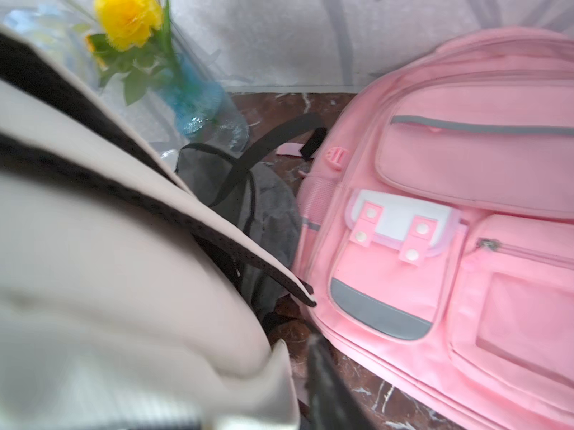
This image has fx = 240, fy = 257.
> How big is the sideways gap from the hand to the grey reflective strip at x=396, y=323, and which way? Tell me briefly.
Maybe 15.4 cm to the right.
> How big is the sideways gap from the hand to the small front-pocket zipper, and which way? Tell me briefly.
Maybe 24.6 cm to the right.
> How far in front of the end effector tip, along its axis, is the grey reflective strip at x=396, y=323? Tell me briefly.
I'd say 12.7 cm.
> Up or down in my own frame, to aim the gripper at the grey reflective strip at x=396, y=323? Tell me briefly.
Move down.
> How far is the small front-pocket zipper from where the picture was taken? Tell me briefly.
I'd say 25.0 cm.
